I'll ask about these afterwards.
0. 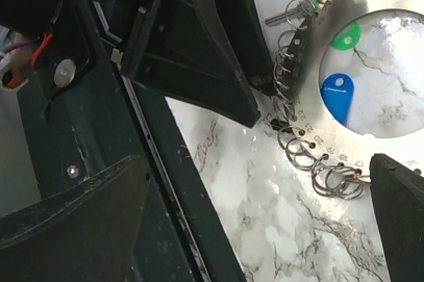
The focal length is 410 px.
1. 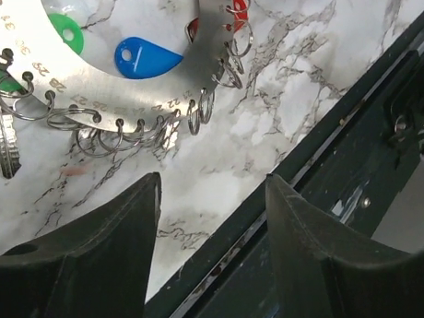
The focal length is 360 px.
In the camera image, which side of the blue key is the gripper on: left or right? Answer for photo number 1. right
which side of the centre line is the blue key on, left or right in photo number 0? right
